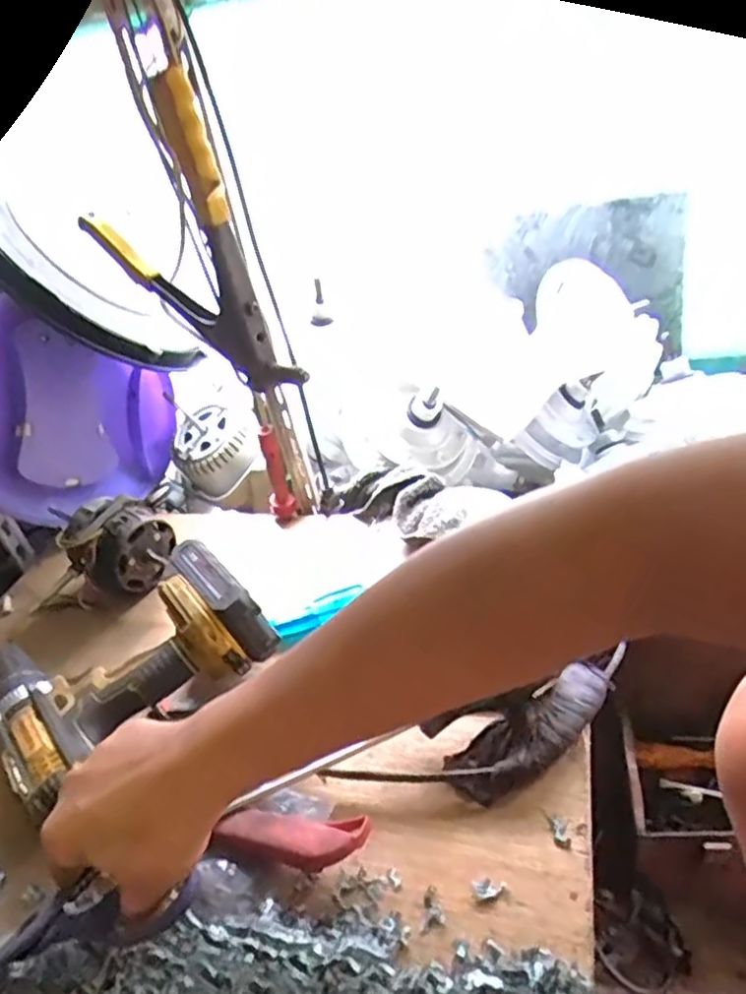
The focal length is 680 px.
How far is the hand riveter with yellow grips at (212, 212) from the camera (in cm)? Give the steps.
Edges: (150, 80), (273, 389)
Real size ≈ 29.4 cm
Apparent size = √((273 − 150)² + (389 − 80)²) = 333 px
Distance = focal length × real size ÷ apparent size = 680 × 29.4 ÷ 333 = 60.0 cm
